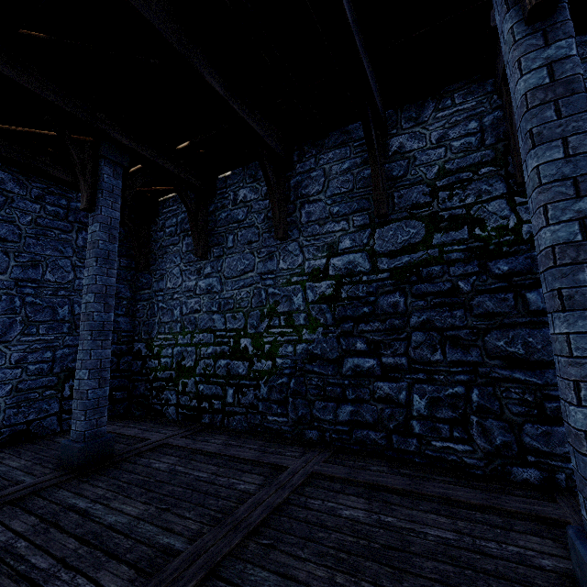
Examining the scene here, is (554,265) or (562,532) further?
(562,532)

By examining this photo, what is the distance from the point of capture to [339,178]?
5.78 m

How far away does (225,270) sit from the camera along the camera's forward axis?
693cm

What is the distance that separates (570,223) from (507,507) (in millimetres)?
2853

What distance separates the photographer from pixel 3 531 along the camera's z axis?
2959 mm

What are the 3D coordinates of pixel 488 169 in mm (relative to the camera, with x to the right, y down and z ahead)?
(3030, -1932, 4562)

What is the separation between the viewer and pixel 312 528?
2.82 metres

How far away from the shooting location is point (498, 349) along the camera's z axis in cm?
386

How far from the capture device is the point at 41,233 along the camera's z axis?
21.6 feet

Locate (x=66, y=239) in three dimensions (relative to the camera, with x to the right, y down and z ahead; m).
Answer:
(-5.43, -1.28, 7.02)

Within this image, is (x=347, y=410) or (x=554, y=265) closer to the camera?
(x=554, y=265)

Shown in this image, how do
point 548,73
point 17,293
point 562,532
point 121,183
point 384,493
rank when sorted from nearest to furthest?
point 548,73, point 562,532, point 384,493, point 121,183, point 17,293

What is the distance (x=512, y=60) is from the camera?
238 centimetres

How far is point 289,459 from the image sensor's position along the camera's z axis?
4.43 meters

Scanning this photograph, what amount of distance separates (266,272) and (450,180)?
149 inches

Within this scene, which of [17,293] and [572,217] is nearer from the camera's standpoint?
[572,217]

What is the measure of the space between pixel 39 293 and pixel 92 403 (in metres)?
3.47

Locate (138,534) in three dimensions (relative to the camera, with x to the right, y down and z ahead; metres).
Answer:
(-1.50, 2.33, 2.84)

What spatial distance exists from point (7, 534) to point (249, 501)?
237 centimetres

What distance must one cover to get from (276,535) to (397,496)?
147cm

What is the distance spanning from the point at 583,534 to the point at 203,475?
3.93 meters

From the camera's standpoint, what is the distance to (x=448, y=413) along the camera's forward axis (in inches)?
159

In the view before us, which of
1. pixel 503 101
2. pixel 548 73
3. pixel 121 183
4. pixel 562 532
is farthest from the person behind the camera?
pixel 121 183
